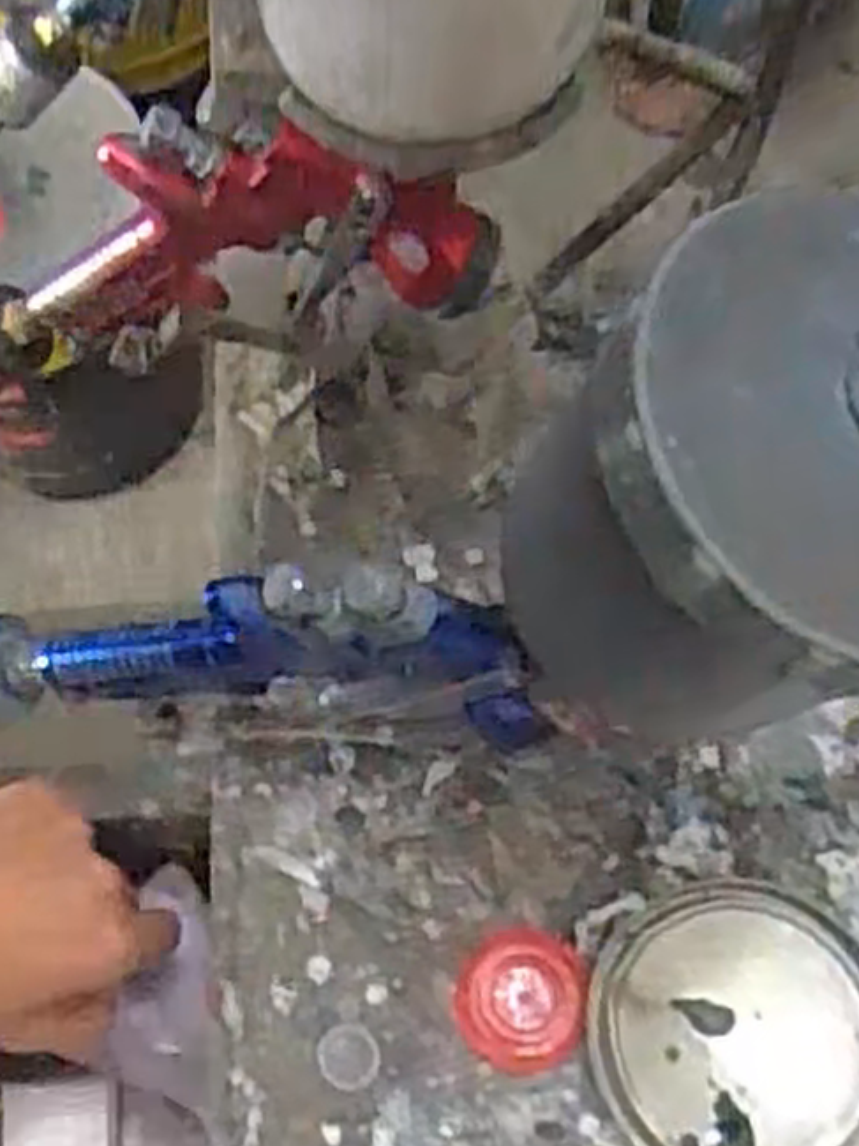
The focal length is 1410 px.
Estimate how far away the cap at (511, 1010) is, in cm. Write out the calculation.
Edges: (519, 927), (519, 1076)
True size: about 4.9 cm
Size in pixels = 1076 - 927 = 149 px
Depth = focal length * true size / size in pixels = 1410 * 4.9 / 149 = 46.4 cm
